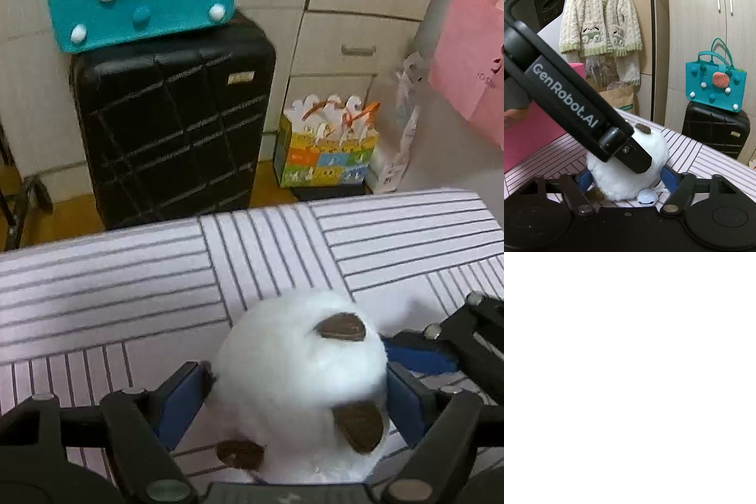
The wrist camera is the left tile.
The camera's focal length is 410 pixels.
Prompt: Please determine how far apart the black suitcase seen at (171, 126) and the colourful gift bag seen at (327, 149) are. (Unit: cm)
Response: About 48.7 centimeters.

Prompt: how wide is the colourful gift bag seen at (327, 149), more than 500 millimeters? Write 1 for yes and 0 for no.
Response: 0

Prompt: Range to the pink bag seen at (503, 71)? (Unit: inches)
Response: About 25.6 inches.

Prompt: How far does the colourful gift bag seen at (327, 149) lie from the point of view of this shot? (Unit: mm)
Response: About 1048 millimeters.

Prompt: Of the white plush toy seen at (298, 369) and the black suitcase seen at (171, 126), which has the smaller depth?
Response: The white plush toy.

